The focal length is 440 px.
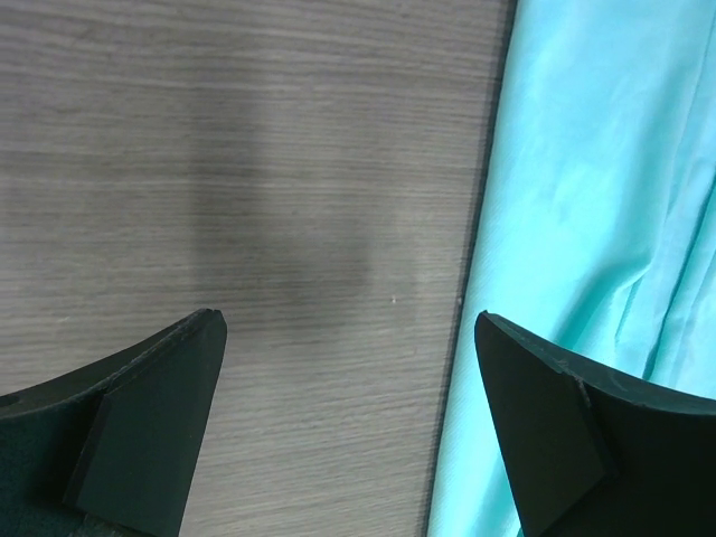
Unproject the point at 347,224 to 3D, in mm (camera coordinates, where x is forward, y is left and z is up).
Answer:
(190, 5, 20)

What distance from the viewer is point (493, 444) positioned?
0.734ft

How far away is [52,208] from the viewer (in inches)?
6.15

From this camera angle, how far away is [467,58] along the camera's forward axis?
0.633 feet

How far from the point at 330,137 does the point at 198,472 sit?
154 mm

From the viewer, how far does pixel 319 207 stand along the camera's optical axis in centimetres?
18.5

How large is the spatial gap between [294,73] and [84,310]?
12.2 cm

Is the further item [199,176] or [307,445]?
[307,445]

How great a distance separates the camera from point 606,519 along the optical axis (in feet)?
0.252

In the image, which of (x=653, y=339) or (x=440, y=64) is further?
(x=653, y=339)

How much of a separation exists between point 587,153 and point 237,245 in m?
0.171

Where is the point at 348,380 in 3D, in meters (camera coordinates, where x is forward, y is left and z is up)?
(0.203, 0.005, -0.051)

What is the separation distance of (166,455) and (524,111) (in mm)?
192

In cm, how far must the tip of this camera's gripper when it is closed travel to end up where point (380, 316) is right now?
5.4

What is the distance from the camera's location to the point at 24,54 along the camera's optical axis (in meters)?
0.146

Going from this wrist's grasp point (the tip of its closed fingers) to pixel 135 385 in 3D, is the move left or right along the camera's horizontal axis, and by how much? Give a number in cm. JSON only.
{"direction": "left", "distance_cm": 4.2}

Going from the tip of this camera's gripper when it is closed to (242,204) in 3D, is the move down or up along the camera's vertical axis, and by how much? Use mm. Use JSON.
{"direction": "up", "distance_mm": 45}

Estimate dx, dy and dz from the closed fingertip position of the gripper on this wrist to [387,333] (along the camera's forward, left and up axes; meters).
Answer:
(0.055, -0.017, -0.011)

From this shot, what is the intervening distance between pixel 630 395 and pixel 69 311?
0.179m

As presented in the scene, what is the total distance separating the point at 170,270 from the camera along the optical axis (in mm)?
172

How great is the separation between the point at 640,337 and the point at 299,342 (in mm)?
185

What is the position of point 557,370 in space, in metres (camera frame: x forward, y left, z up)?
(0.091, -0.042, -0.021)

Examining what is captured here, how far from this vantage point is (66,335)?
16.5 centimetres

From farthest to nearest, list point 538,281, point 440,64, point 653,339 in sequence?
point 653,339, point 538,281, point 440,64

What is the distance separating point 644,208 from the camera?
0.226m

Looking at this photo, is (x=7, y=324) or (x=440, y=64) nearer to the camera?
(x=7, y=324)

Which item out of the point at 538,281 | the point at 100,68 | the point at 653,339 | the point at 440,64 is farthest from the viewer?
the point at 653,339
